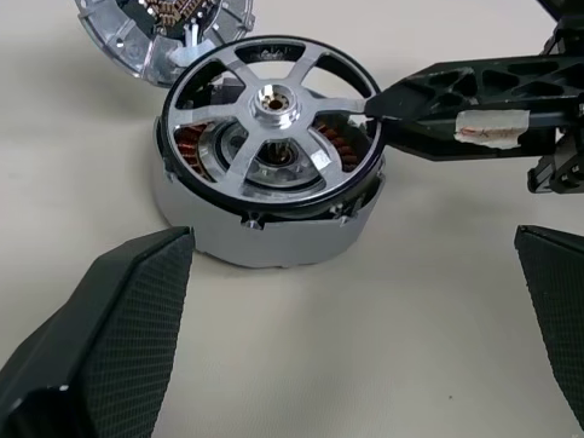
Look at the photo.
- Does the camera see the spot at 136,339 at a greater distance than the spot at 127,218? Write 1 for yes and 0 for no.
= 0
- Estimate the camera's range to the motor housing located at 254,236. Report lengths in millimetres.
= 165
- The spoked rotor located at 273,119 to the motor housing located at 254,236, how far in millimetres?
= 43
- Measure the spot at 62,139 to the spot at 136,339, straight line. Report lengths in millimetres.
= 164
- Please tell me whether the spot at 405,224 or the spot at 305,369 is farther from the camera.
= spot at 405,224
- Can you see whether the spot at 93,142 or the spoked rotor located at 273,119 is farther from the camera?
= spot at 93,142
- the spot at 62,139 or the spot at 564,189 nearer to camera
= spot at 564,189
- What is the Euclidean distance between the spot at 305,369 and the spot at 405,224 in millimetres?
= 81
